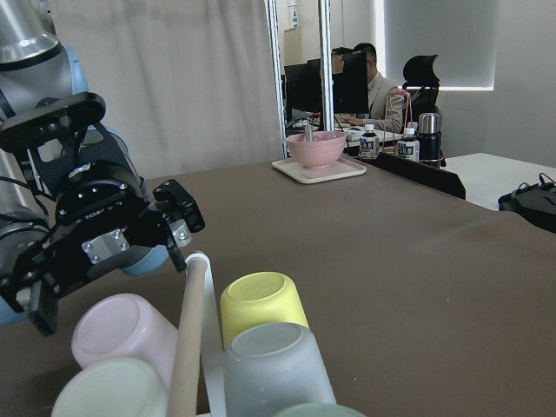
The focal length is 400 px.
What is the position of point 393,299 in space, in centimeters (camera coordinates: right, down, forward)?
(15.8, 12.8, 55.7)

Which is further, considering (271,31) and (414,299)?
(271,31)

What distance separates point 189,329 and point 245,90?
1.84m

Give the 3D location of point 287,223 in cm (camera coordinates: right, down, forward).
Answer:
(1.9, 3.6, 86.9)

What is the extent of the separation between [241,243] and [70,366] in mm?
372

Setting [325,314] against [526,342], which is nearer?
[526,342]

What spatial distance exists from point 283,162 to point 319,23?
49.5 centimetres

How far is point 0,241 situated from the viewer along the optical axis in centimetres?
37.7

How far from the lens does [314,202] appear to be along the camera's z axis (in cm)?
98.5

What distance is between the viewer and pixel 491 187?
130.6 cm

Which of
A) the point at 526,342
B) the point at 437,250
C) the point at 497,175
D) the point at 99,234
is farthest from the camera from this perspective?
the point at 497,175

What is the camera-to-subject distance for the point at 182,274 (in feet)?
2.26

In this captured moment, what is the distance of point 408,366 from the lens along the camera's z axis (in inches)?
17.06

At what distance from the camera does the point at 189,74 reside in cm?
186.6

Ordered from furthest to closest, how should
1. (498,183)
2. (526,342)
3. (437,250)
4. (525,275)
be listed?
(498,183)
(437,250)
(525,275)
(526,342)

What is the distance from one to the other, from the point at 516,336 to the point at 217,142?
1695 millimetres

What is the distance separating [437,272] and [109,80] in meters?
1.66

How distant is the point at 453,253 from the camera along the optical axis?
66.7 cm

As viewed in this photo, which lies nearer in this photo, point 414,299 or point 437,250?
point 414,299

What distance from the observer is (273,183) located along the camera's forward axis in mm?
1185

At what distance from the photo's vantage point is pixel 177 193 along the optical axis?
318 mm

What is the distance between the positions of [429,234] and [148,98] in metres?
1.50

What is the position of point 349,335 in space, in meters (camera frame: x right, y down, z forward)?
(0.086, 0.158, 0.492)
